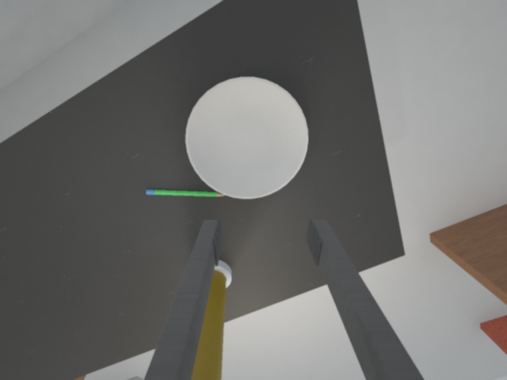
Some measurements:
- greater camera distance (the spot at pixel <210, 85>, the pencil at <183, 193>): the pencil at <183, 193>
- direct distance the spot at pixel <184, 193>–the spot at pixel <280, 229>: 0.209 m
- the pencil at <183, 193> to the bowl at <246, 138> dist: 0.152 m
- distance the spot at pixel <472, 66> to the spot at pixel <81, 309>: 1.760 m
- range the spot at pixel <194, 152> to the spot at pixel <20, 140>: 0.273 m
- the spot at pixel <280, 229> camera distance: 0.440 m
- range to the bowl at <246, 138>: 0.342 m
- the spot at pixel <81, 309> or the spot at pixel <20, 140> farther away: the spot at pixel <81, 309>
